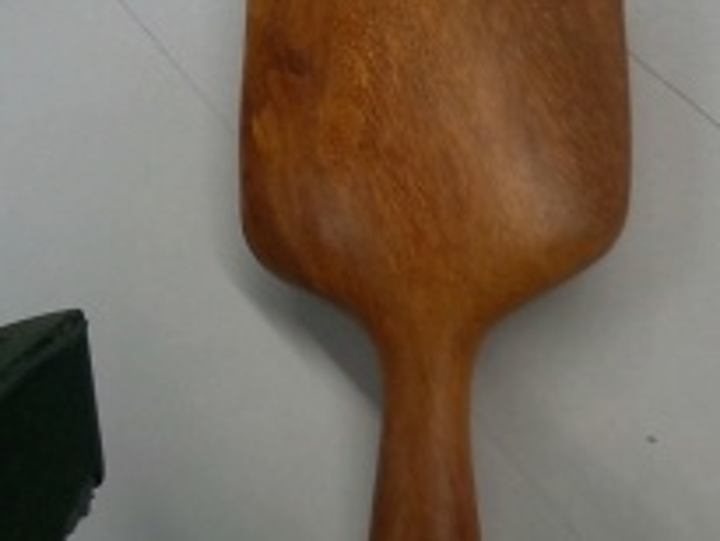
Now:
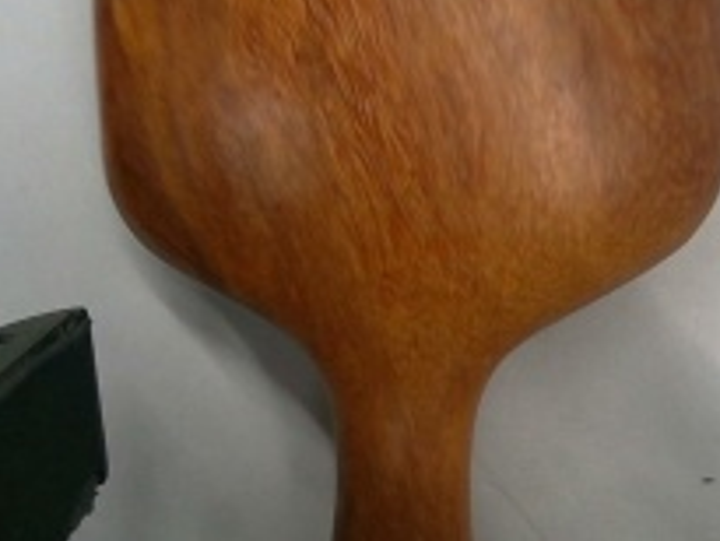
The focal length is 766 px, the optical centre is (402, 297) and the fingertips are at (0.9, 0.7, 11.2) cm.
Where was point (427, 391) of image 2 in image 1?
[438, 345]
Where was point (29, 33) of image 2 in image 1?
[188, 155]
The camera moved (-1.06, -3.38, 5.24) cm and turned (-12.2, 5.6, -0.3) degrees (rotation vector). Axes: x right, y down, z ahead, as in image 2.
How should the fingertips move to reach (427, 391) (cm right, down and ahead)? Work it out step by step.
Same point in image 1: (438, 345)
Lens distortion: small
Without the rotation = (438, 345) rotated by (12.2, -5.6, 0.3) degrees = (363, 181)
Shift in y = 181 - 391 = -210 px
Pixels from centre = 181 - 297 = -116 px
Depth = (focal length × move down - pixels from centre × move ahead) / shift = (766 × (-3.38) - (-116) × 5.24) / (-210) = (-2589.08 - (-607.84)) / (-210) = -1981.24 / (-210) = 9.4 cm
Right of the camera = (x - centre x) × depth / focal length = (427 - 402) × 9.4 / 766 = 0.3 cm
Down from the camera = (y - centre y) × depth / focal length = (391 - 297) × 9.4 / 766 = 1.2 cm
From the fingertips = (right, down, depth) - fingertips = (0.3, 1.2, 9.4) - (0.9, 0.7, 11.2) = (-0.6, 0.5, -1.8) cm
If I closed now, would that point be between the fingertips? yes
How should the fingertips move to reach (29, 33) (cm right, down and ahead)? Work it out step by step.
Same point in image 1: (188, 155)
Lens distortion: small
Without the rotation = (188, 155) rotated by (12.2, -5.6, 0.3) degrees = (88, -33)
Shift in y = -33 - 33 = -66 px
Pixels from centre = -33 - 297 = -330 px
Depth = (focal length × move down - pixels from centre × move ahead) / shift = (766 × (-3.38) - (-330) × 5.24) / (-66) = (-2589.08 - (-1729.2)) / (-66) = -859.88 / (-66) = 13.0 cm
Right of the camera = (x - centre x) × depth / focal length = (29 - 402) × 13.0 / 766 = -6.3 cm
Down from the camera = (y - centre y) × depth / focal length = (33 - 297) × 13.0 / 766 = -4.5 cm
From the fingertips = (right, down, depth) - fingertips = (-6.3, -4.5, 13.0) - (0.9, 0.7, 11.2) = (-7.2, -5.2, 1.8) cm
If I closed now, would that point be between the fingertips? no
